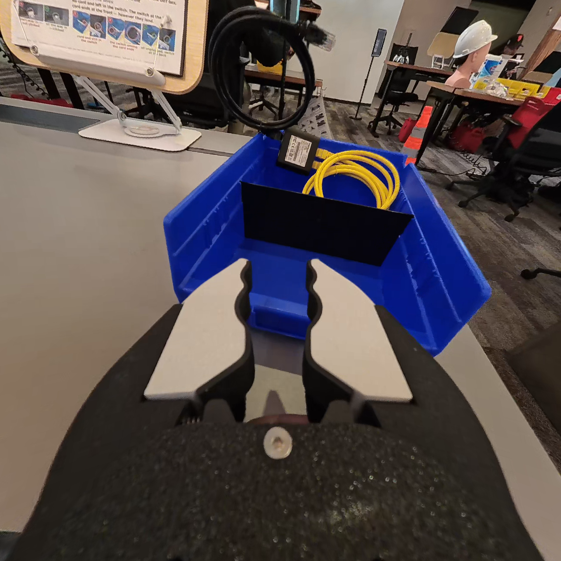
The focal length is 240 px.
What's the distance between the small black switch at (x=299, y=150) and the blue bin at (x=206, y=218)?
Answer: 20.2 centimeters.
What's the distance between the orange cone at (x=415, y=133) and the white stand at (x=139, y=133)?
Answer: 170.4 centimeters.
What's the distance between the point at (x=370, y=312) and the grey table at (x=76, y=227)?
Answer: 36.3 centimeters.
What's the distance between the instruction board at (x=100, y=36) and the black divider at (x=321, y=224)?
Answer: 50.1 centimeters.
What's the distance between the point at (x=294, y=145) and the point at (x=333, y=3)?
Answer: 638.0 centimeters.
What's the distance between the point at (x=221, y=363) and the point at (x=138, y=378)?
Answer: 2.2 centimeters.
